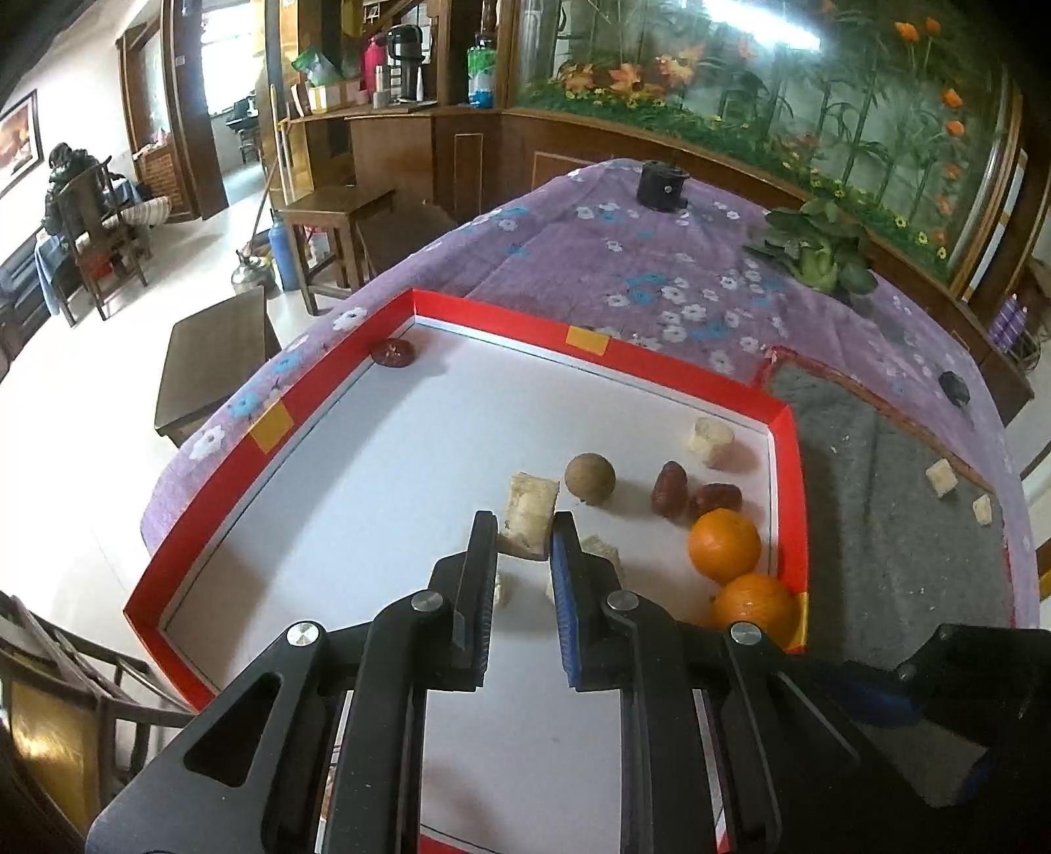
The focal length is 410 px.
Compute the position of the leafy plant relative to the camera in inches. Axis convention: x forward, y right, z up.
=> (13.5, 13.6, 8.1)
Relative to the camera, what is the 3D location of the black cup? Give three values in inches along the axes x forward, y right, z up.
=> (17.0, 7.3, 12.4)
